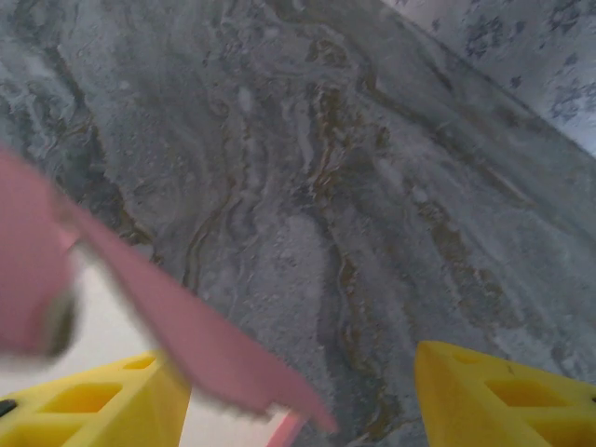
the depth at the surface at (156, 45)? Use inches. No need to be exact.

Roughly 15 in from the viewpoint.

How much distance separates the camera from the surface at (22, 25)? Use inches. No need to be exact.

That's 14 in.

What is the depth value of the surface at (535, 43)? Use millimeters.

About 365 mm.

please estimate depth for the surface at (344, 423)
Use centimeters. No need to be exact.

Approximately 23 cm.

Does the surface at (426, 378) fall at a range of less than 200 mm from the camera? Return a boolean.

true

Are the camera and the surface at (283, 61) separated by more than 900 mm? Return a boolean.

false

